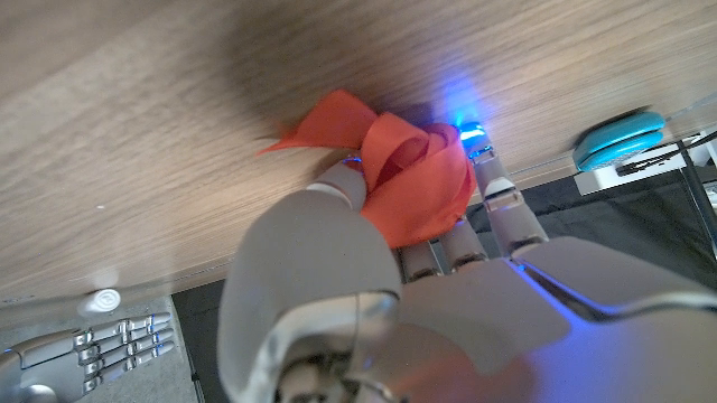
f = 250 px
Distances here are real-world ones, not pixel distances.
Euclidean distance the spot at (93, 215) to the spot at (104, 132) = 9.0cm
depth reading for the spot at (148, 298) = 72.7cm
farther target (the spot at (86, 34), the spot at (399, 64)) = the spot at (399, 64)
depth order the spot at (588, 138) vs the spot at (93, 215) - farther = the spot at (588, 138)
the spot at (104, 132) distance from viewpoint = 8.7cm
sensor-to-spot at (529, 73) distance = 11.8cm
